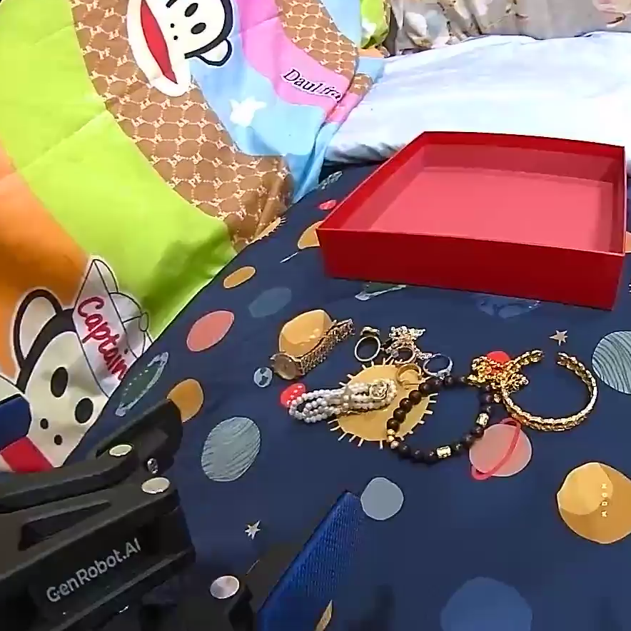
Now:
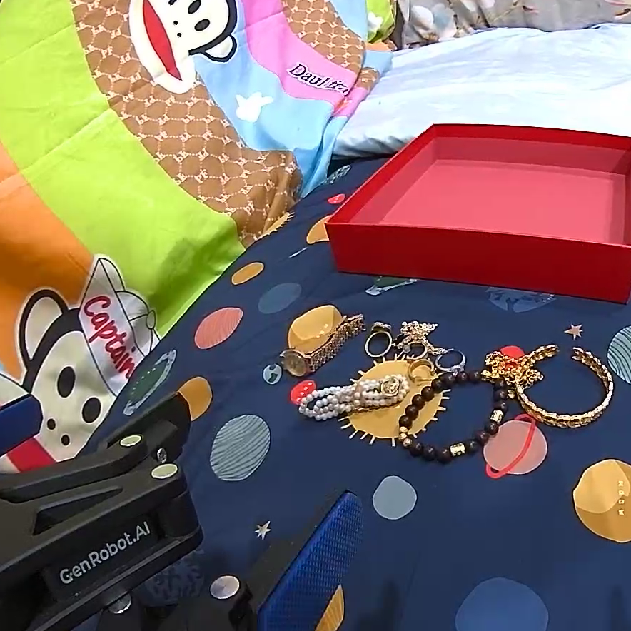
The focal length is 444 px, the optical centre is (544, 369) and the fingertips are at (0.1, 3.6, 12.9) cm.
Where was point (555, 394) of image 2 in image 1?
[540, 398]
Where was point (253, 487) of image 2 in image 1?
[244, 488]
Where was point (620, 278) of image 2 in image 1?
[605, 285]
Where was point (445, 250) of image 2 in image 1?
[433, 256]
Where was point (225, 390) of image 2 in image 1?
[217, 392]
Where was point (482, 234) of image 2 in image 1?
[469, 241]
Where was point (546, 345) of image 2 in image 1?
[531, 351]
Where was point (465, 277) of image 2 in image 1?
[453, 283]
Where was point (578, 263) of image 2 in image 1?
[564, 270]
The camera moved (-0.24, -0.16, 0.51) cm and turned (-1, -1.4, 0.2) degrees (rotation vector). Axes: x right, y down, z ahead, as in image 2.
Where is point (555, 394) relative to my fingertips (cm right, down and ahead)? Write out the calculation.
Match in image 1: (540, 398)
Lens distortion: small
With the camera's turn undone = (540, 398) rotated by (1, 1.4, -0.2) degrees = (551, 390)
Disparity in x = 551 - 555 = -4 px, too small to triangulate
Depth: about 26.8 cm
Right of the camera = (x - centre x) * depth / focal length = (555 - 544) * 26.8 / 444 = 0.7 cm
Down from the camera = (y - centre y) * depth / focal length = (394 - 369) * 26.8 / 444 = 1.5 cm
Offset = (right, down, depth) - fingertips = (0.7, 1.5, 26.8) - (0.1, 3.6, 12.9) = (0.6, -2.1, 13.9) cm
Would closing now pinch that exact spot? no
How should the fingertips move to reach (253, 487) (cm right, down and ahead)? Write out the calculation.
Match in image 1: (244, 488)
Lens distortion: too large to triangulate
Depth: about 21.2 cm
Right of the camera: about -17.1 cm
Down from the camera: about 6.9 cm
Offset = (right, down, depth) - fingertips = (-17.1, 6.9, 21.2) - (0.1, 3.6, 12.9) = (-17.2, 3.3, 8.3) cm
Would closing now pinch that exact spot? no
